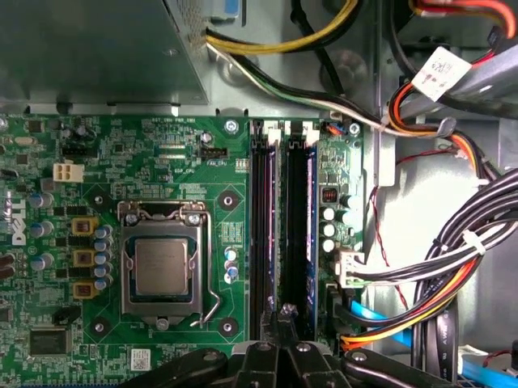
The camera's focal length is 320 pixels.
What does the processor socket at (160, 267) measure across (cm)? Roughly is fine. Looks like 3 centimetres.
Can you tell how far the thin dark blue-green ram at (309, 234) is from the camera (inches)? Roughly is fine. It's roughly 7 inches from the lens.
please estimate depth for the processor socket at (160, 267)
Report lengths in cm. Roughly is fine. Depth: 18 centimetres.
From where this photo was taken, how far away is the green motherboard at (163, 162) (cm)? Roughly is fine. Roughly 19 centimetres.
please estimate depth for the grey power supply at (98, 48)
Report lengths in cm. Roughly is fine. Close to 12 centimetres.
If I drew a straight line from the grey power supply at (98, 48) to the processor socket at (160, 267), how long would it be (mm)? 115 millimetres
